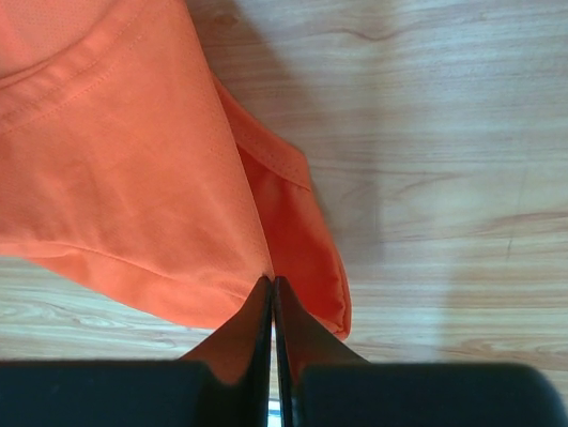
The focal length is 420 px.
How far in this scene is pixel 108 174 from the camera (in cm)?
21.1

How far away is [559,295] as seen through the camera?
0.687 ft

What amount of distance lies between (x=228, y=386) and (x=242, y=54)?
15.7 centimetres

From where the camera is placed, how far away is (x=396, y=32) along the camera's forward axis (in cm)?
15.8

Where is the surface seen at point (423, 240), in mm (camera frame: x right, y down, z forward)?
(69, 13, 207)

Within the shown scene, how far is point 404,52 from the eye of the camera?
0.530ft

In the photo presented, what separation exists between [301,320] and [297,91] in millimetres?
110

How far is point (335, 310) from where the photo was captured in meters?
0.211

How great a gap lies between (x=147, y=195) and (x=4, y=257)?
0.144 metres

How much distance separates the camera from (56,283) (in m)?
0.282

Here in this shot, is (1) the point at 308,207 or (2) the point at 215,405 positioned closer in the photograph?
(2) the point at 215,405

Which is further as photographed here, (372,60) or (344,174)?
(344,174)

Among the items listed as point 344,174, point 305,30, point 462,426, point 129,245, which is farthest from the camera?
point 129,245

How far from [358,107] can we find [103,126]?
12.1 centimetres

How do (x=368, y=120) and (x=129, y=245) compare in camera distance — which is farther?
(x=129, y=245)

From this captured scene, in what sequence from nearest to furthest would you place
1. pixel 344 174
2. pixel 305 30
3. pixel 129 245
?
pixel 305 30, pixel 344 174, pixel 129 245

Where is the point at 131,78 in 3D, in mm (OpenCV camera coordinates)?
(-68, -59, 183)

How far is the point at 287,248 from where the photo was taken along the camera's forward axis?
8.05 inches

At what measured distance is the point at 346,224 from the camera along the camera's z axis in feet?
0.688

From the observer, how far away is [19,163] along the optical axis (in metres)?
0.218

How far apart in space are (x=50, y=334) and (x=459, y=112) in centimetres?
32.7

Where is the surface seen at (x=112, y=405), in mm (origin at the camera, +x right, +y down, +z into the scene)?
(-13, 15, 31)

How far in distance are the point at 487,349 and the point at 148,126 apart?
223mm
